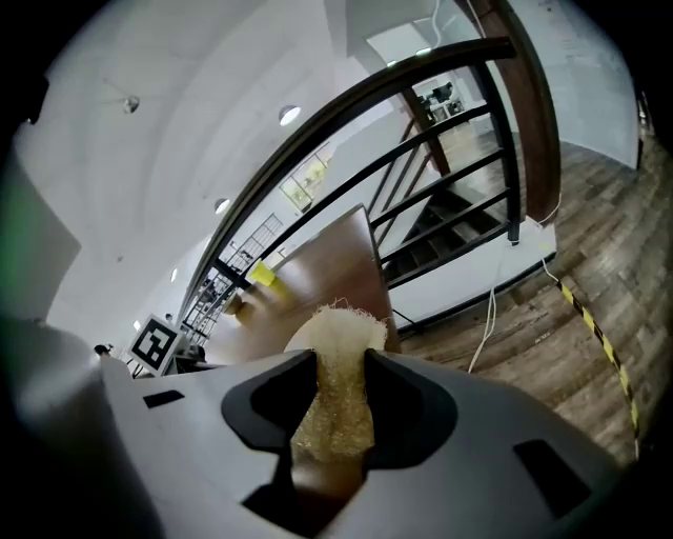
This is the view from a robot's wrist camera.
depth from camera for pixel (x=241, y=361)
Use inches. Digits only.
12.3
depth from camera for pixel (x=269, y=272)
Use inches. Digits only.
20.3
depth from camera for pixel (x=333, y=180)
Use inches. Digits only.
69.9
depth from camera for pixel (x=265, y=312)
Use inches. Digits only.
15.5
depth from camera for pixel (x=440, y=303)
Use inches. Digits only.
32.2
